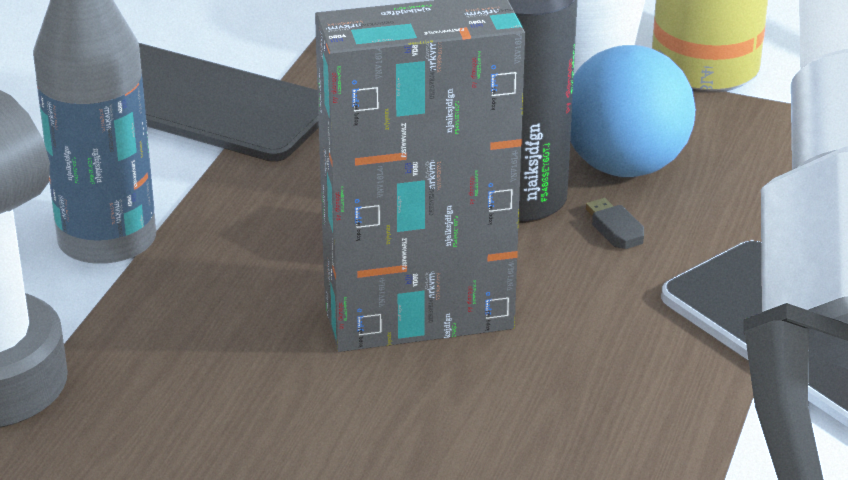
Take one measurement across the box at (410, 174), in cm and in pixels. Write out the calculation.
Physical size ≈ 9.4 cm
Opposite edges: (321, 178), (519, 171)
Apparent size = √((519 − 321)² + (178 − 171)²) = 198 px
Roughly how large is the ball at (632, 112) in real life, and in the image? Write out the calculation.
Physical size ≈ 7.2 cm
Opposite edges: (629, 176), (636, 45)
Apparent size = √((636 − 629)² + (176 − 45)²) = 131 px
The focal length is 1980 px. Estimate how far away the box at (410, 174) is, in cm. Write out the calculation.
Distance from the camera = focal length × physical size ÷ apparent size = 1980 × 9.4 ÷ 198 = 94.0 cm
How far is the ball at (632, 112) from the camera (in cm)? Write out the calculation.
Distance from the camera = focal length × physical size ÷ apparent size = 1980 × 7.2 ÷ 131 = 108.8 cm
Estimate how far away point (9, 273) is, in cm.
90.3
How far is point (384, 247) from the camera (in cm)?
94.4
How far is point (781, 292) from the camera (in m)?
0.652
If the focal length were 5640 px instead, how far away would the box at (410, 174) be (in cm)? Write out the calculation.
Distance from the camera = focal length × physical size ÷ apparent size = 5640 × 9.4 ÷ 198 = 267.8 cm
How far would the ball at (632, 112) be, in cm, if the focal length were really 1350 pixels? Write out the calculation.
Distance from the camera = focal length × physical size ÷ apparent size = 1350 × 7.2 ÷ 131 = 74.2 cm
